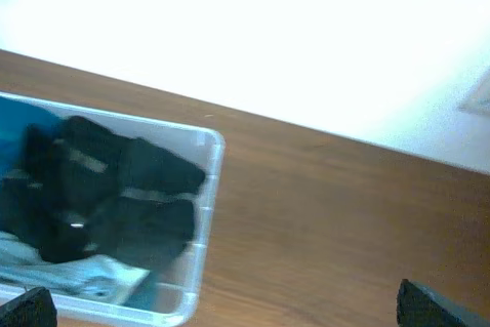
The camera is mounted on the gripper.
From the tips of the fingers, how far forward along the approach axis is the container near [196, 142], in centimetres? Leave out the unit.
41
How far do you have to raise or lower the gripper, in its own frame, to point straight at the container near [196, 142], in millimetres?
81 down
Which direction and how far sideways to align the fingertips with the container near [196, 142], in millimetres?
27 to the left
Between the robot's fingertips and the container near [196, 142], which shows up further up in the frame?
the container near [196, 142]
